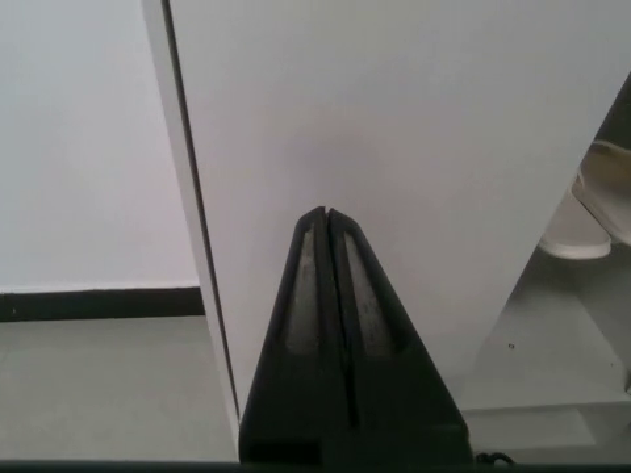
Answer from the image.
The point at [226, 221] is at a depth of 11 in.
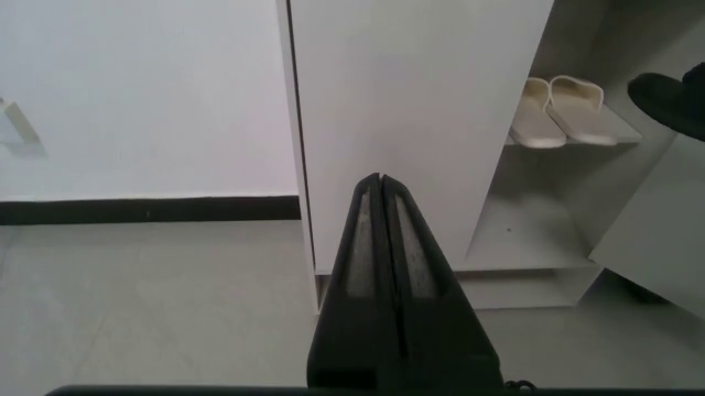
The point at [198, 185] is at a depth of 34 in.
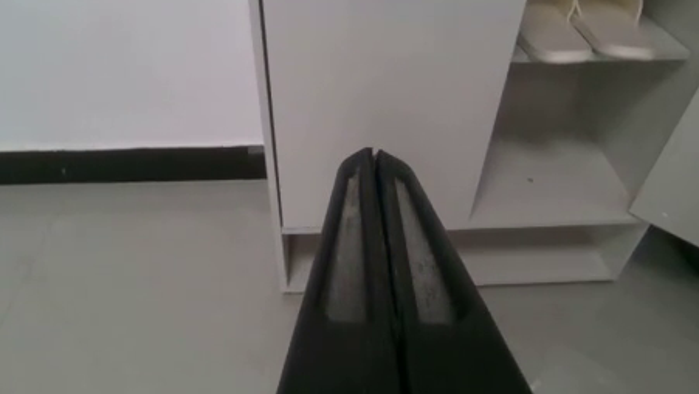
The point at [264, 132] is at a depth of 23 in.
